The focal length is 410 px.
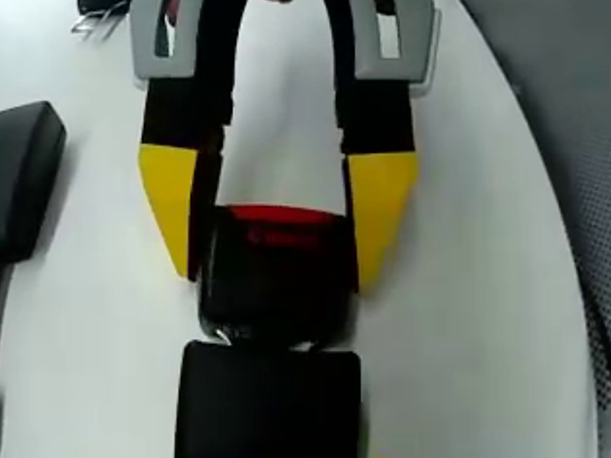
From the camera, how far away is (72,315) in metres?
0.132

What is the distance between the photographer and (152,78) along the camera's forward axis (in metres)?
0.124

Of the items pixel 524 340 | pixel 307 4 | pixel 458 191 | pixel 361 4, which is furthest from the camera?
pixel 307 4

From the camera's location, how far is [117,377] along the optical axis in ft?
0.402

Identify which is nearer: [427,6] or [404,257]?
[427,6]

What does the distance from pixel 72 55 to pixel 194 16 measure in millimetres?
161

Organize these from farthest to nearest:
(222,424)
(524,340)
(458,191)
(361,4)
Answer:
(458,191) → (524,340) → (361,4) → (222,424)

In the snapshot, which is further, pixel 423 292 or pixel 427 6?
pixel 423 292

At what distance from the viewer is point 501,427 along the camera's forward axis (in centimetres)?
12.9

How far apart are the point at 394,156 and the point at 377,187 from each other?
0.011m

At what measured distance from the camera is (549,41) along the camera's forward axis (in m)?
0.239

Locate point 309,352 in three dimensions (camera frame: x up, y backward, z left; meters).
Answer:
(-0.033, -0.107, -0.001)

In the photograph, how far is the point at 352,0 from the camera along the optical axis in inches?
4.50

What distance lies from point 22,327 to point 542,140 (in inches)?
11.55

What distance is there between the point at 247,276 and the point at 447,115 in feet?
0.515

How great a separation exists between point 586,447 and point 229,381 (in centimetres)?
15.3

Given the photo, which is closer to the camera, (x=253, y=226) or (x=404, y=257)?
(x=253, y=226)

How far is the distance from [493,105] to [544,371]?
0.163m

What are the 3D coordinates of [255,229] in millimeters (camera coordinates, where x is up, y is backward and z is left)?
(0, -131, 16)

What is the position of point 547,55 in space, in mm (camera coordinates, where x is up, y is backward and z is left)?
(132, -239, -174)

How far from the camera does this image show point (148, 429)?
0.376 ft

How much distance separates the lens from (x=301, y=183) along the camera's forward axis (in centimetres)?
17.6

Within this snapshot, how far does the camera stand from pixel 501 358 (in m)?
0.144
